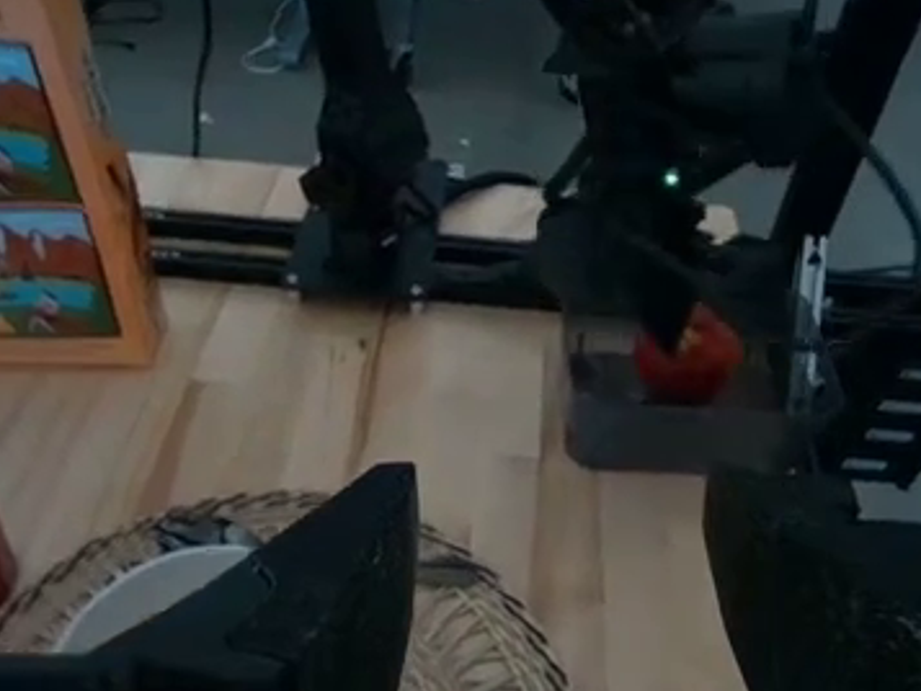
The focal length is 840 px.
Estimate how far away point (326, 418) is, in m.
0.648
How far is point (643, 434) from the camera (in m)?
0.610
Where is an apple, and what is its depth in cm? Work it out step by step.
Position in the image: (690, 357)
Edges: (643, 384), (736, 335)
Span in pixels = sqrt((736 - 643)^2 + (384 - 335)^2) = 105 px
True span: about 7.6 cm
Depth = focal length * true span / span in pixels = 840 * 7.6 / 105 = 60.8 cm
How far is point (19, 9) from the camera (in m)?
0.471
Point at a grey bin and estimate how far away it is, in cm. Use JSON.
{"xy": [677, 418], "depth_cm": 59.8}
